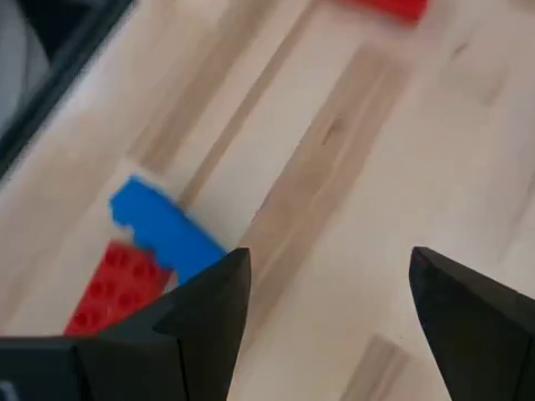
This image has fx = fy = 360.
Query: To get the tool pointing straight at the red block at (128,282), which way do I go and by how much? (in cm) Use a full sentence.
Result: To line the gripper up with the red block at (128,282), it should move 9.5 centimetres to the left and 4.5 centimetres down.
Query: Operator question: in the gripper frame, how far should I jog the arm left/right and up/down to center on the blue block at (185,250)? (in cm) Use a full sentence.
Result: The gripper should go 6.5 centimetres to the left and 2.8 centimetres down.
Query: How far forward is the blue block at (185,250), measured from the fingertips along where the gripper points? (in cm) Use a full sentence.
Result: The blue block at (185,250) lies ahead of the gripper tips, along the gripper axis, by 5.9 centimetres.
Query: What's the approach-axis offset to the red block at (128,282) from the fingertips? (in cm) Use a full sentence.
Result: The fingertips would draw level with the red block at (128,282) after a forward move of 5.7 centimetres.
